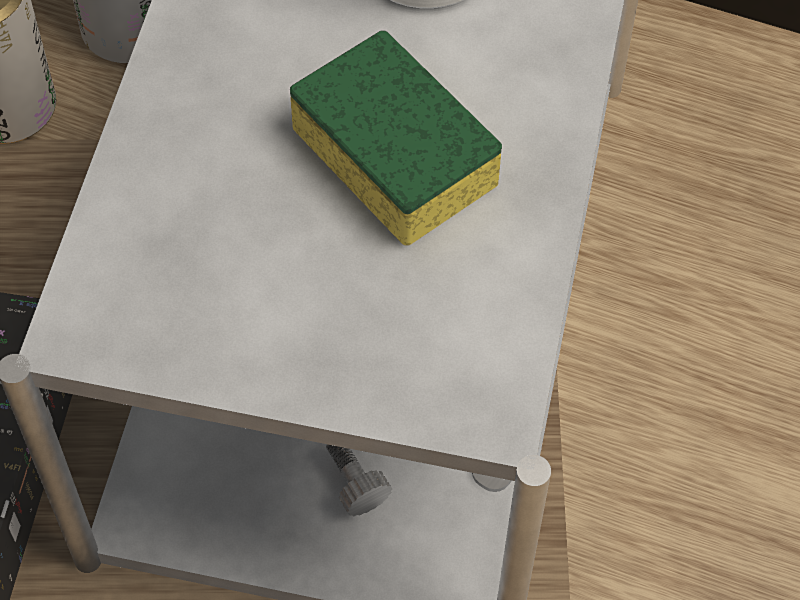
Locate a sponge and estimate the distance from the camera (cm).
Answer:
[395, 136], 81.3 cm

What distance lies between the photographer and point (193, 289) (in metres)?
0.809

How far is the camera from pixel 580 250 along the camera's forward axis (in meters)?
1.093

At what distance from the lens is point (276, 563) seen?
3.171ft

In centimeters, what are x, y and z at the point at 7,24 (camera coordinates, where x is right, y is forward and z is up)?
(-23.7, 104.0, 16.6)

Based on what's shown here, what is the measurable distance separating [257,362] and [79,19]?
0.444 metres

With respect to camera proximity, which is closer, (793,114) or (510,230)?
(510,230)

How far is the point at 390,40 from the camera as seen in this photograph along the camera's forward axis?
2.766ft

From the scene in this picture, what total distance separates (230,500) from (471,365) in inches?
9.88

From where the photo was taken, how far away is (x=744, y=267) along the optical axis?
1.087 meters

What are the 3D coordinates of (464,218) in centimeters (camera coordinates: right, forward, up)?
(3.1, 83.0, 3.9)

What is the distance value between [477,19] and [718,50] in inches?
13.19

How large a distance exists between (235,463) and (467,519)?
13.8cm

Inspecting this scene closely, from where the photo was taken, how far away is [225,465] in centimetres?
99.8

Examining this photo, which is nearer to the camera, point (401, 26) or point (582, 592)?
point (401, 26)

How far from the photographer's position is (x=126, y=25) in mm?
1128

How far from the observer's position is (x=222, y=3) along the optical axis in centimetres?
89.8

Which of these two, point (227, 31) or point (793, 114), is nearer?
point (227, 31)
